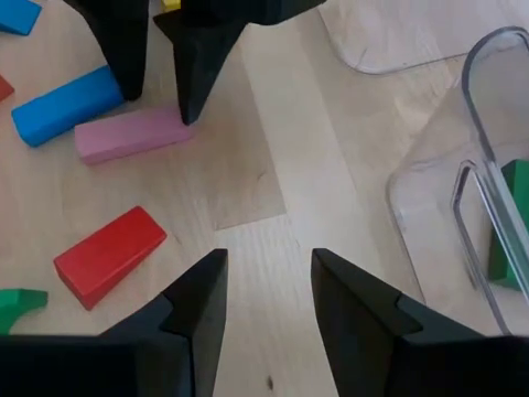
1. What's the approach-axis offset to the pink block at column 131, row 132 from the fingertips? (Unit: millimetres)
140 mm
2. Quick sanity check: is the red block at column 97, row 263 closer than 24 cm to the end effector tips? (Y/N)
Y
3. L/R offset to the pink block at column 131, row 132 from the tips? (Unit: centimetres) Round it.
left: 8 cm
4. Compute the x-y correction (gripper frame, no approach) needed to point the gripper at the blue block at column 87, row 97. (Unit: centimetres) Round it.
left: 11 cm, up: 4 cm
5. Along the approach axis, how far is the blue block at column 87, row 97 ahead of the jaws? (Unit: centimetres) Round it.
15 cm
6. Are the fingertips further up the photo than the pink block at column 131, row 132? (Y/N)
N
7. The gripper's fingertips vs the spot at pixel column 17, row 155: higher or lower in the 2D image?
lower
